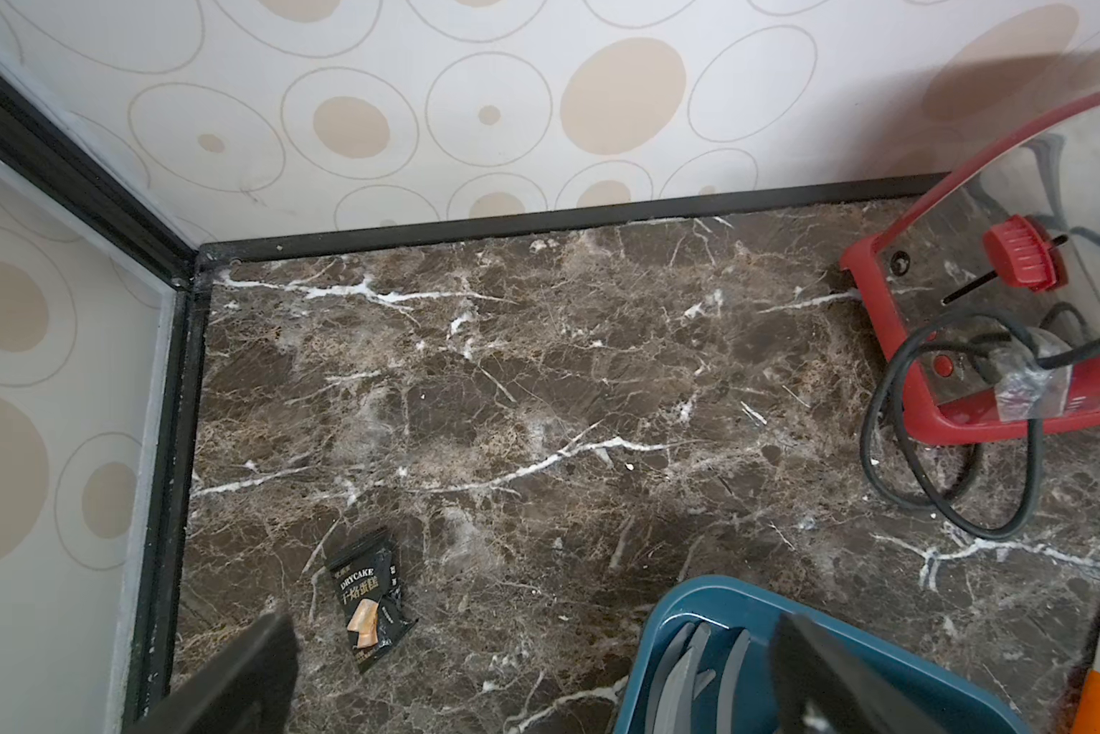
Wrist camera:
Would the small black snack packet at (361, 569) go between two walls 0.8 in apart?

no

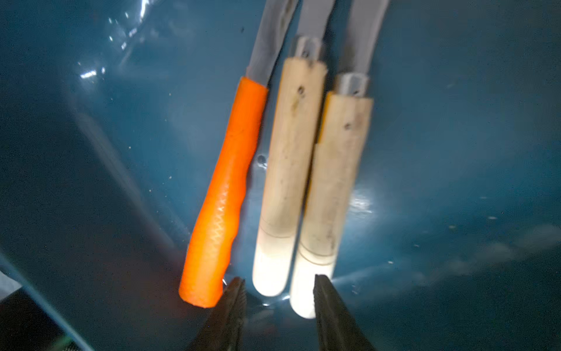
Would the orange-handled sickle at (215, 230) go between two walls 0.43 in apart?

no

